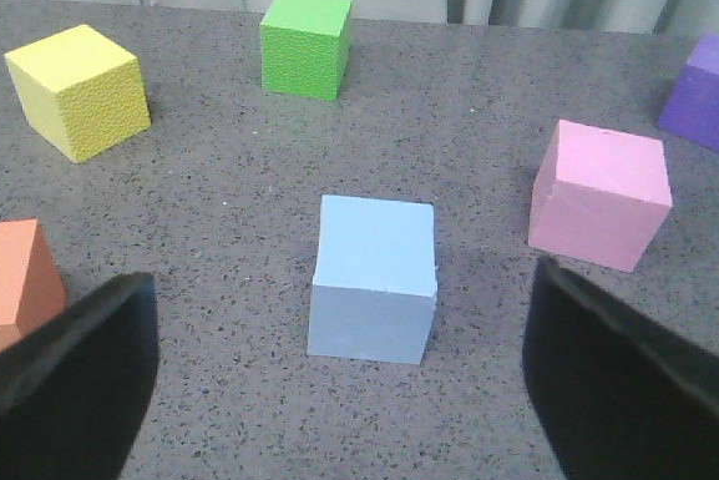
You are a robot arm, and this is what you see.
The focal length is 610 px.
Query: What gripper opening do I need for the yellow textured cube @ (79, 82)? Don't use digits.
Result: Nine centimetres
